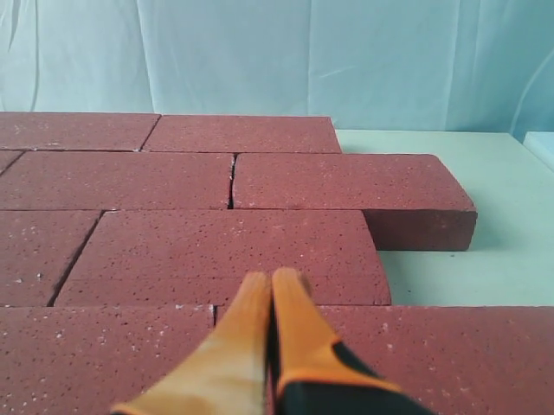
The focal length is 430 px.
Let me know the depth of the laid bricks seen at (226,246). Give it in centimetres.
~34.7 cm
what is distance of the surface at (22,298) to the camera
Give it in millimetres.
~297 mm
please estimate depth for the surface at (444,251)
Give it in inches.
~16.9 in
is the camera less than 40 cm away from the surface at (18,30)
No
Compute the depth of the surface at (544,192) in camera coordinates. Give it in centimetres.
~53.3 cm
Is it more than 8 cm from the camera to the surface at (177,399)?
No
